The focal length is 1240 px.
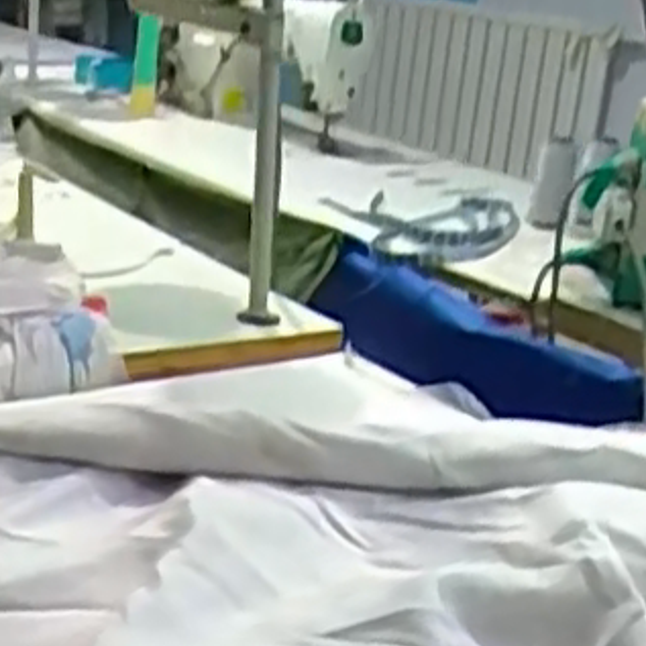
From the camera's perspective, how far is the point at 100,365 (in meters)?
0.94

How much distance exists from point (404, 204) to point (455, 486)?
969 millimetres

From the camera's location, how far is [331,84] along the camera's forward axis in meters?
1.95

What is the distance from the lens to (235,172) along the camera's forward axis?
82.40 inches

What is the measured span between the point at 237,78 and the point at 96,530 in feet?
5.17

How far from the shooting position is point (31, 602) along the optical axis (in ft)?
1.90

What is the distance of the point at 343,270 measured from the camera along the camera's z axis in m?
1.45

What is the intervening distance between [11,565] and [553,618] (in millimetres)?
265

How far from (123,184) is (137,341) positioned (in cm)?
81.4

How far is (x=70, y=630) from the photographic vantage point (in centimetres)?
56.0

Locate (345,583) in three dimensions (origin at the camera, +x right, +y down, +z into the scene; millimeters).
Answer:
(11, 127, 595)

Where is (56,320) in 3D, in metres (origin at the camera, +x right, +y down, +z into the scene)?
(-0.205, -0.001, 0.947)

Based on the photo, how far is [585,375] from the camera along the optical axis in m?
1.17

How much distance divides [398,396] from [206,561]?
383mm

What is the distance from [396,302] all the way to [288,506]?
0.72m

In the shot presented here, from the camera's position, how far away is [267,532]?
0.64m

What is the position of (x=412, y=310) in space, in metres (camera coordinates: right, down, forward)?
(0.098, -0.012, 1.377)

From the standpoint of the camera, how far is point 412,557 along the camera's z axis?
2.172 ft
